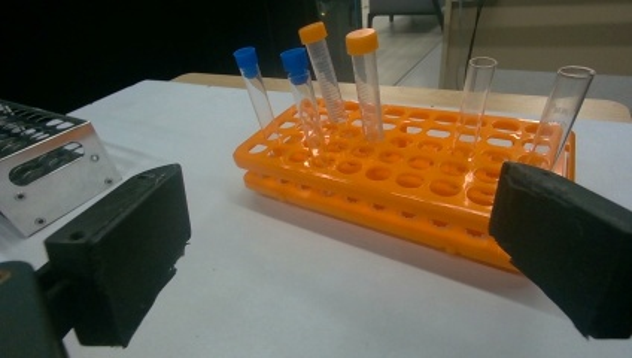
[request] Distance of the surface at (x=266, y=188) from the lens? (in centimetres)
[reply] 28.2
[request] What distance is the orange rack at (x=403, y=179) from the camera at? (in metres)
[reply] 0.220
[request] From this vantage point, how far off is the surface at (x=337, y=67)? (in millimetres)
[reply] 1869
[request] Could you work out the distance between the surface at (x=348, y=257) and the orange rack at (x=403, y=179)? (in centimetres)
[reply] 6.7
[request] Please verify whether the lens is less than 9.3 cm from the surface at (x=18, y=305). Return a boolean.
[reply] true
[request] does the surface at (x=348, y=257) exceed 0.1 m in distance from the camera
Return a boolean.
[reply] true
